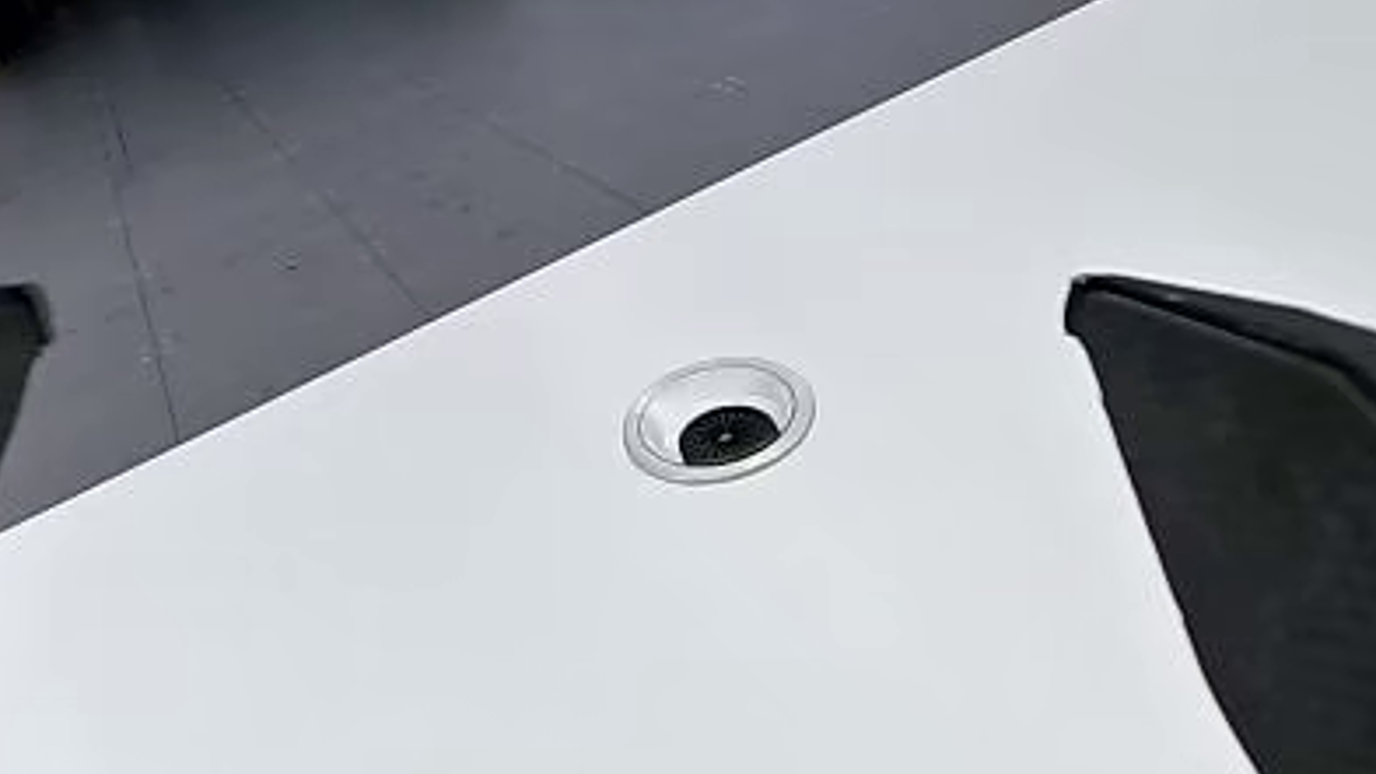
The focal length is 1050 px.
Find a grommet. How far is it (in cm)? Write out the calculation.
Location: (719, 429)
Endpoints: (628, 420), (810, 420)
Size in the image = 810 - 628 = 182 px
True size ≈ 6.7 cm
Depth = focal length · true size / size in the image = 1050 · 6.7 / 182 = 38.7 cm
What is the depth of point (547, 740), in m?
0.27
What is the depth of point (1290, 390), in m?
0.07
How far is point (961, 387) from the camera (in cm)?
35.4
